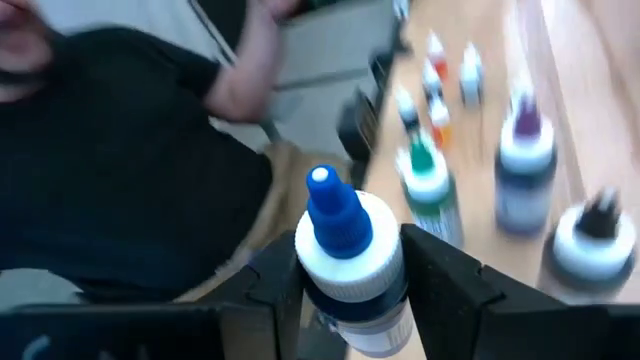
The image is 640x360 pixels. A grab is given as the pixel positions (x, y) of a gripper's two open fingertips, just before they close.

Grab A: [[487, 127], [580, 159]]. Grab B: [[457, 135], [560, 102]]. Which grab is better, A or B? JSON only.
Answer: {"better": "A", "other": "slips"}

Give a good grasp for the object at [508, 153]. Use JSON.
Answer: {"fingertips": [[489, 142], [561, 157]]}

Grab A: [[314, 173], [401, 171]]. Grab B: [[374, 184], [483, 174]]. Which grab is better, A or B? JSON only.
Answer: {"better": "B", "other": "finger_hits_object"}

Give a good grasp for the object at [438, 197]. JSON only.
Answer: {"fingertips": [[376, 197], [479, 159]]}

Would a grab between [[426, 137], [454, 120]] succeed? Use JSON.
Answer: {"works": true}

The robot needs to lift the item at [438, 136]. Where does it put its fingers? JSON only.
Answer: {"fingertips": [[423, 133], [461, 125]]}

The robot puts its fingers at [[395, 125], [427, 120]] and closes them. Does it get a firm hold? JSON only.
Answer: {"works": true}

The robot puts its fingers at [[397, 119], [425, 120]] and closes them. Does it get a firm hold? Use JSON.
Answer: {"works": true}

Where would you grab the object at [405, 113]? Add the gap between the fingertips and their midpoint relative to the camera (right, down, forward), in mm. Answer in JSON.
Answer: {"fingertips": [[396, 124], [425, 116]], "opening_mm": 31, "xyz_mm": [100, -68, 362]}

